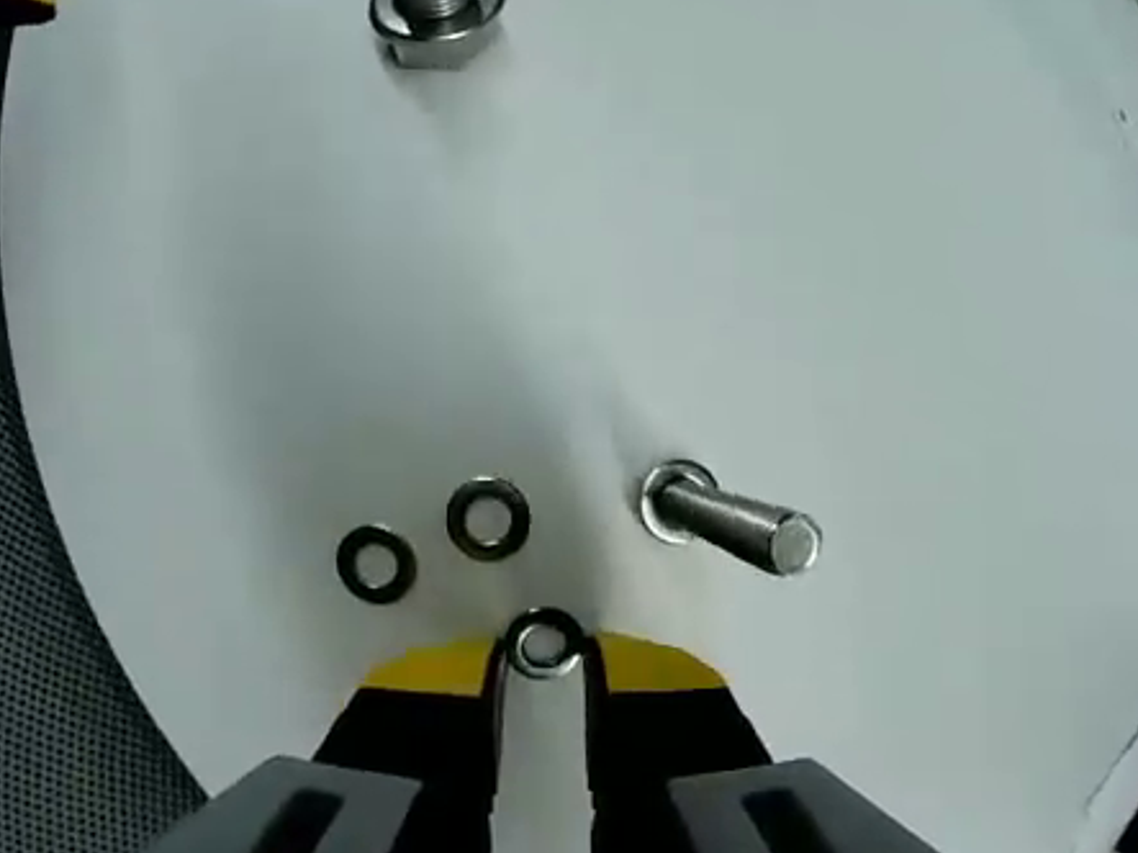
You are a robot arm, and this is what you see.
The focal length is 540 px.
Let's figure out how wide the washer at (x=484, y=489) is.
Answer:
~0.019 m
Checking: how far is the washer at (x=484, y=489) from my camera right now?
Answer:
~0.125 m
